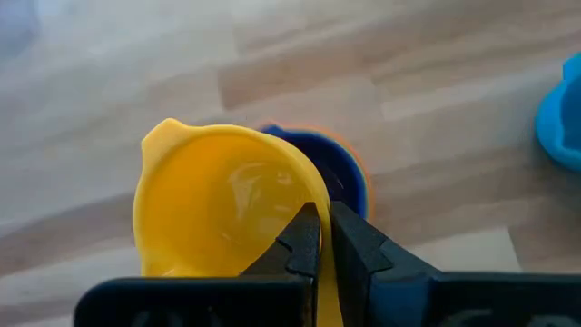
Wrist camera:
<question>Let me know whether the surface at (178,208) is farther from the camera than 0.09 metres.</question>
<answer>yes</answer>
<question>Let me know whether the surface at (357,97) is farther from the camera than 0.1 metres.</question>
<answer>yes</answer>
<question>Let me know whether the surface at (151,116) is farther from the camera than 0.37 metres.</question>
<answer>no</answer>
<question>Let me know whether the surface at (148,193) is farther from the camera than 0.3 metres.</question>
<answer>no</answer>
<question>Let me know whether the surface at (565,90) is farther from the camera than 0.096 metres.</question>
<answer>yes</answer>
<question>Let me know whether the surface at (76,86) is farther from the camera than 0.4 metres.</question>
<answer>no</answer>
